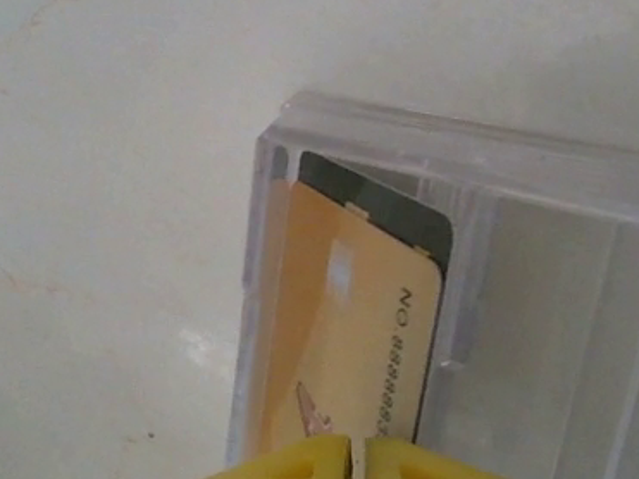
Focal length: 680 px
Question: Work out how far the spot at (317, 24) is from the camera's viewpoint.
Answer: I'd estimate 13.4 cm.

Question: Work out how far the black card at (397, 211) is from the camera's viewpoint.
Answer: I'd estimate 12.2 cm.

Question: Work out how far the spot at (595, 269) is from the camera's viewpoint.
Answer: I'd estimate 12.3 cm.

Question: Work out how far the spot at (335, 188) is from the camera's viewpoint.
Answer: I'd estimate 13.1 cm.

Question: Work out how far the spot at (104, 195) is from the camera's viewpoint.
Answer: I'd estimate 16.2 cm.

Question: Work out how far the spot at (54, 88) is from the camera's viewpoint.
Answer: I'd estimate 16.1 cm.

